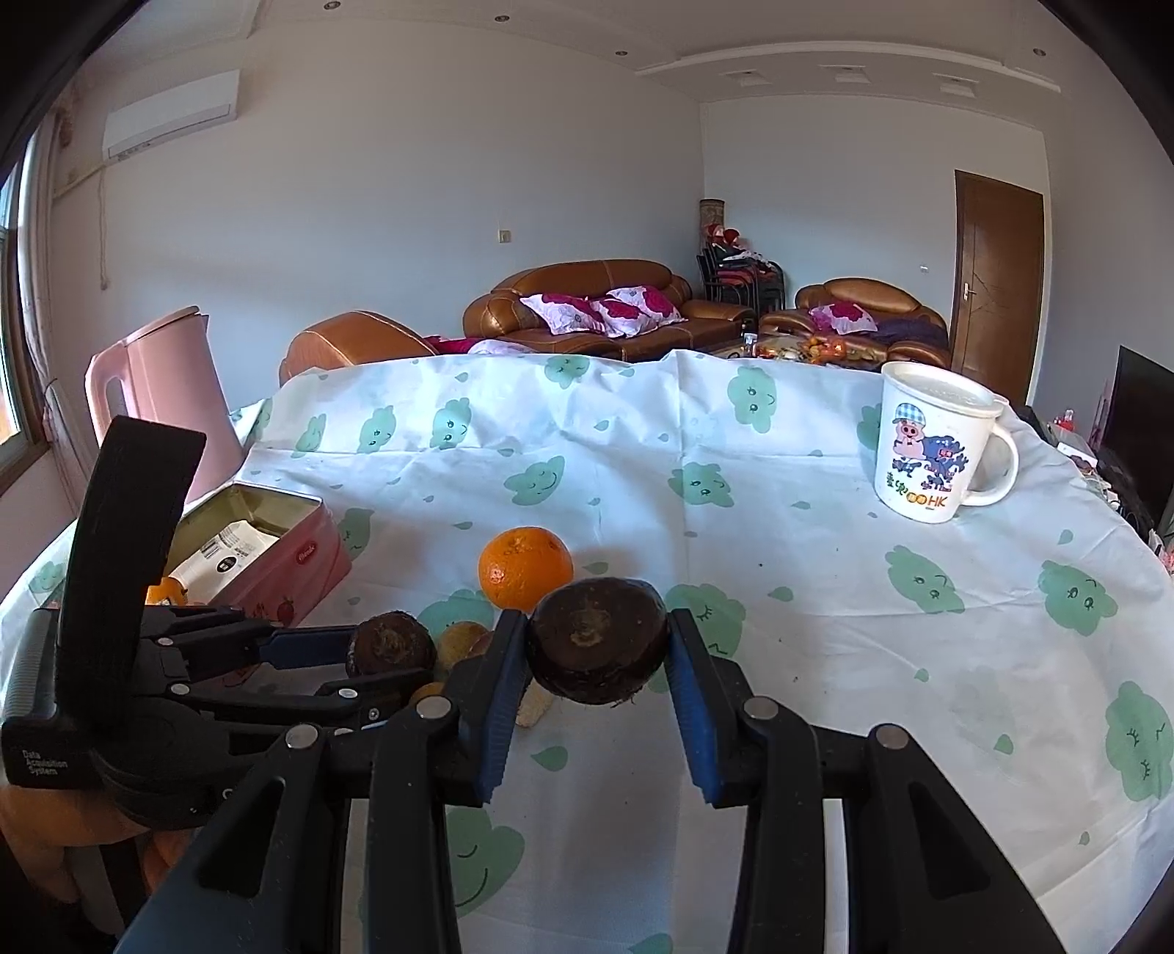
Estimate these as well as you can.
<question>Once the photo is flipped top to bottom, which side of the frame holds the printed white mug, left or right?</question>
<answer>right</answer>
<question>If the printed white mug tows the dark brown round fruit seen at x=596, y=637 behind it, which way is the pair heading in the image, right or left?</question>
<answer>right</answer>
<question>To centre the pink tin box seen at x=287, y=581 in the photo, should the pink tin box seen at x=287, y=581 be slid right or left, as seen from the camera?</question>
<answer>right</answer>
